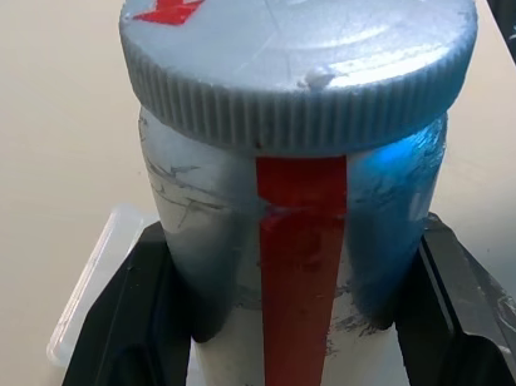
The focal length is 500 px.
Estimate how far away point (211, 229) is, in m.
0.079
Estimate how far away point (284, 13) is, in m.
0.072
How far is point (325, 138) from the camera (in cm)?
6.3
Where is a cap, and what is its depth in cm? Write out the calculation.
Location: (285, 46)
Opposite edges: (123, 46), (472, 46)
Span in the image = 472 - 123 = 349 px
True span ≈ 4.8 cm
Distance = focal length × true span / span in the image = 500 × 4.8 / 349 = 6.9 cm
